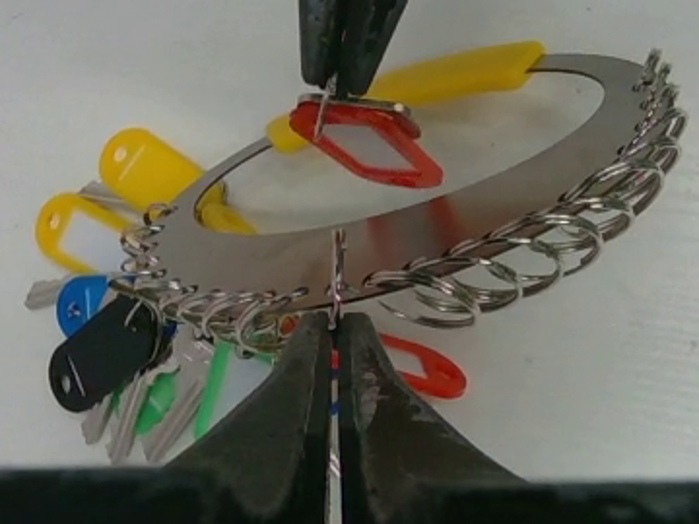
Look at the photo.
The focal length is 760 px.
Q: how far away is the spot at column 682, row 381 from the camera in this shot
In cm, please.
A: Approximately 18.6 cm.
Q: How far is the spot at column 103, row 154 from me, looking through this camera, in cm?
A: Around 24.1 cm.
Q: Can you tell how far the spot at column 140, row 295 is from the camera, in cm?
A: It's about 18.2 cm away.
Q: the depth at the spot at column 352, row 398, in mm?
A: I'd estimate 99 mm.
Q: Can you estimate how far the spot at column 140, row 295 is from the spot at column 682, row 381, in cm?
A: Roughly 13.3 cm.
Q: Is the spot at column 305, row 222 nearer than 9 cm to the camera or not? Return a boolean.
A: False
